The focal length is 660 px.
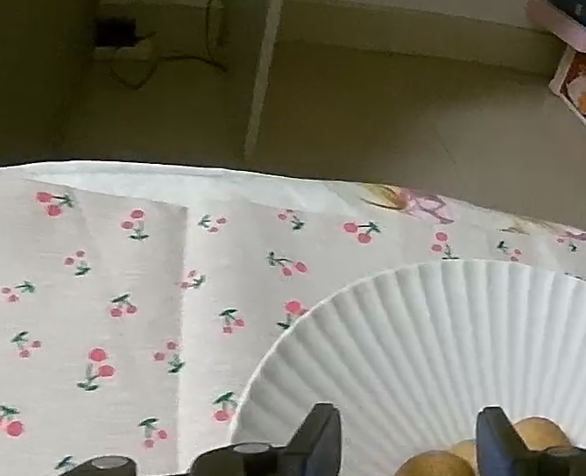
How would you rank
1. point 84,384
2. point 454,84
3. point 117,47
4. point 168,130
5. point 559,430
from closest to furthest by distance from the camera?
point 559,430 → point 84,384 → point 168,130 → point 117,47 → point 454,84

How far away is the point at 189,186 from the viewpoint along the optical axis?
322 millimetres

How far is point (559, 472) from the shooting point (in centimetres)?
9.6

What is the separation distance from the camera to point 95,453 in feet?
0.70

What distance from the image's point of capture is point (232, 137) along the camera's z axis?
3.134 feet

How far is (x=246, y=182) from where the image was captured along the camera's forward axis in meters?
0.33

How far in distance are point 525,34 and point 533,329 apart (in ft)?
3.98

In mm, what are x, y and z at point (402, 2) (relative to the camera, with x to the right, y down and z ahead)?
(203, -468, 1221)

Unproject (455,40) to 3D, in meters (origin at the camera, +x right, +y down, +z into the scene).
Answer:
(0.327, -0.414, 1.287)

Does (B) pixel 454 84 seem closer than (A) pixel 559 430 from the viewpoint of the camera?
No

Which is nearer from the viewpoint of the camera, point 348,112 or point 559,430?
point 559,430

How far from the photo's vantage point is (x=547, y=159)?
109.3 centimetres

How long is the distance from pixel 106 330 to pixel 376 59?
1093 mm

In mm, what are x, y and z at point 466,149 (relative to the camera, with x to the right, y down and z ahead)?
(288, -151, 1066)

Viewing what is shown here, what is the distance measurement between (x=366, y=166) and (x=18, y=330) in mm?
777

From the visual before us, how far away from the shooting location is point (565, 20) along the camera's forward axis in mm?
1154

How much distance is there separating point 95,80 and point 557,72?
94.0cm

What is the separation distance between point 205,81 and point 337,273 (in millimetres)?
834

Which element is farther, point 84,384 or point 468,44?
point 468,44

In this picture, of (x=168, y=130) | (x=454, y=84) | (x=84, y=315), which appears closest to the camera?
(x=84, y=315)

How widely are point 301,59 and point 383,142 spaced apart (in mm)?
270

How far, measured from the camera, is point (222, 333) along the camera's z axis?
0.851 ft

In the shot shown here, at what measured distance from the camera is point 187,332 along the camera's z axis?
0.26m
